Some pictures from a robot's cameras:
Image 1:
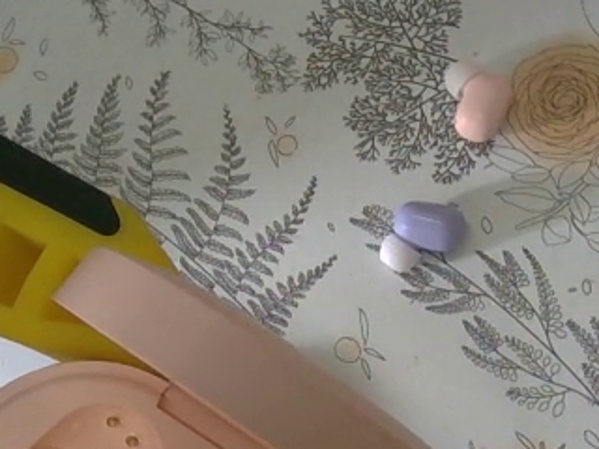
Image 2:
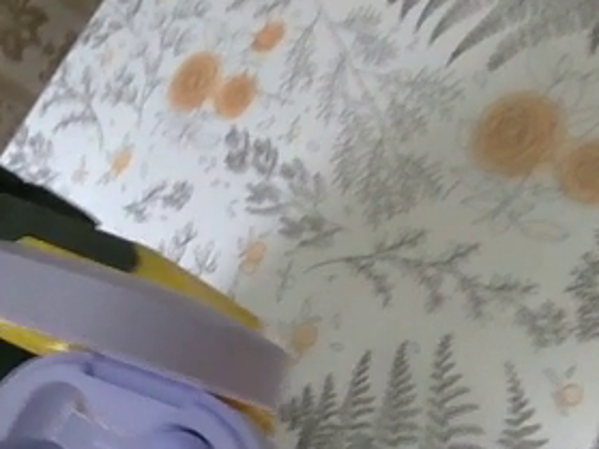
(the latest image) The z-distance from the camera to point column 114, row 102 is 55 cm.
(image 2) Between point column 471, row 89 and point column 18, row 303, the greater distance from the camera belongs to point column 471, row 89.
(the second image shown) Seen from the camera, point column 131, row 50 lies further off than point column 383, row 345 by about 20 cm.
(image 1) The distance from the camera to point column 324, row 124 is 25 cm.
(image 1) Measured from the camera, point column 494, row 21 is 25 cm away.
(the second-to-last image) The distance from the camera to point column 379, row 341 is 23 cm.
